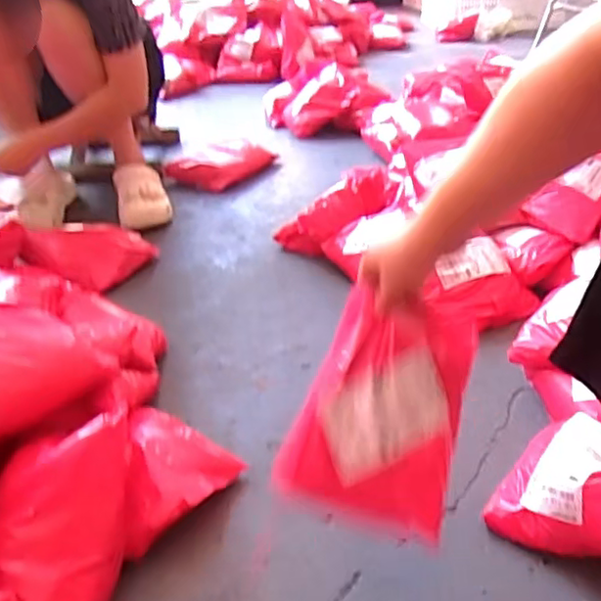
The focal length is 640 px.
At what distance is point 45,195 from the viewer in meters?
1.43

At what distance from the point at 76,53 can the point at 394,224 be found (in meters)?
0.67

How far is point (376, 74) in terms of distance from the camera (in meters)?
2.41

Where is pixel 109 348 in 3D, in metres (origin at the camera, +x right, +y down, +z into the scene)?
(-0.232, 0.060, 0.824)

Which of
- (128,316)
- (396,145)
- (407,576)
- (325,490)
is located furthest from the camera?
(396,145)

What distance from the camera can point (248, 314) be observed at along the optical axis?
107.3 centimetres

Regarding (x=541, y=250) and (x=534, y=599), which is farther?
(x=541, y=250)

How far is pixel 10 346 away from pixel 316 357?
415 millimetres

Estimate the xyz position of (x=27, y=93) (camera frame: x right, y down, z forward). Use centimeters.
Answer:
(-51.1, -39.3, 128.4)

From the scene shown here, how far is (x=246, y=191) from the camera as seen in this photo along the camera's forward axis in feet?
5.02

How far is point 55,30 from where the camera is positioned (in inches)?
46.67

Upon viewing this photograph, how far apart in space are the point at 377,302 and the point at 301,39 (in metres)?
2.08

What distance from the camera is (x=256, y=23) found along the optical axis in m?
2.39

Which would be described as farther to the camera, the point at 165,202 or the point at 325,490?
the point at 165,202

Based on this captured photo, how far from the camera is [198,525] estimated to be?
2.421 ft

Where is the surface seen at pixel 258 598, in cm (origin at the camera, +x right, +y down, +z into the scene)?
(-4.0, 30.2, 65.9)

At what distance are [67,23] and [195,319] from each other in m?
0.57

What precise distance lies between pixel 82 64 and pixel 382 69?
152.3cm

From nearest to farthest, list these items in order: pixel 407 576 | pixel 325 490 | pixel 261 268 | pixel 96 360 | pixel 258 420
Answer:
pixel 325 490, pixel 407 576, pixel 96 360, pixel 258 420, pixel 261 268

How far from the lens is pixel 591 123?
14.93 inches

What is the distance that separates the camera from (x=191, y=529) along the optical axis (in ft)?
2.40

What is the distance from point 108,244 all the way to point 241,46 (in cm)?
140.9
